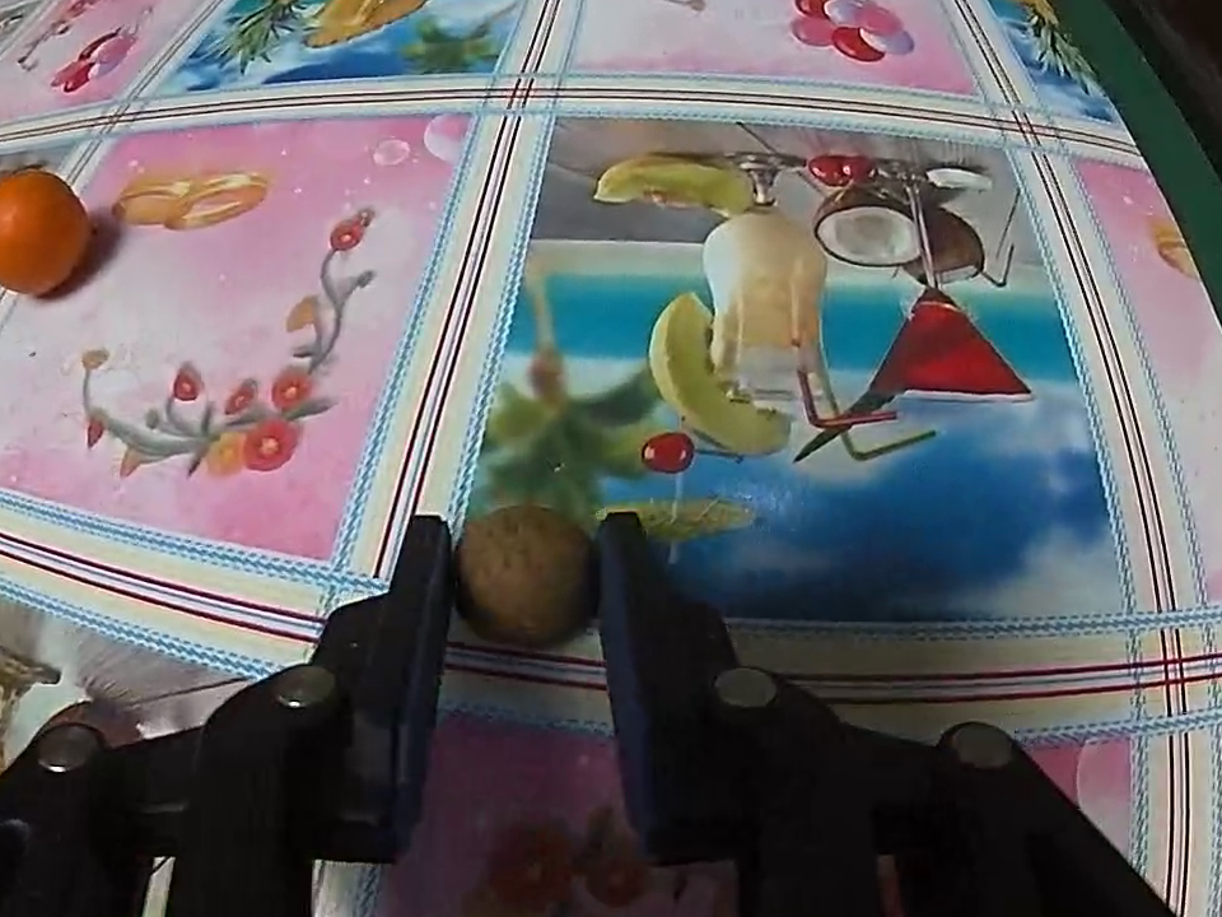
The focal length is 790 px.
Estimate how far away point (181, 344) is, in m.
0.175
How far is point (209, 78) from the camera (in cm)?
25.0
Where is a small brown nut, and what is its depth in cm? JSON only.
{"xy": [522, 559], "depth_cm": 11.6}
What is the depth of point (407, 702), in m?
0.080
